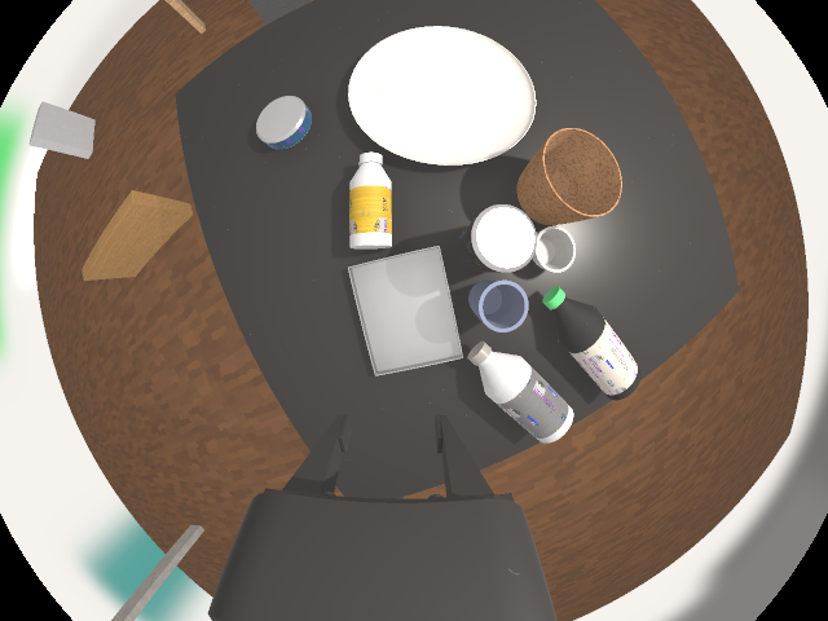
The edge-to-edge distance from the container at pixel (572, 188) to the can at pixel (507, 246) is 4.4 centimeters.
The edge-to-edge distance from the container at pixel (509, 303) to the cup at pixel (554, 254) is 5.1 centimeters.
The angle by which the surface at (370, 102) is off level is 22°.
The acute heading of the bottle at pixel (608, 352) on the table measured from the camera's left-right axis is 42°.
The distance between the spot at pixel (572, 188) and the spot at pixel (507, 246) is 20.9 centimeters.
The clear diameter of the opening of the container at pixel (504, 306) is 4.7 centimeters.
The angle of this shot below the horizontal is 82°.
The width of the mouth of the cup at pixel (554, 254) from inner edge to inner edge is 5.2 centimeters.
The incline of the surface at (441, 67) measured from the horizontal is 0°.
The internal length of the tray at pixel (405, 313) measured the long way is 14.9 centimeters.
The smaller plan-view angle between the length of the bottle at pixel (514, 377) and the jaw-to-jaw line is 43°.
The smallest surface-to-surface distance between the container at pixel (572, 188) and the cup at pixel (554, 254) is 0.5 centimeters.
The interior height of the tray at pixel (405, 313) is 1.4 centimeters.
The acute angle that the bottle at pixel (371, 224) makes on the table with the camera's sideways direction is 89°.
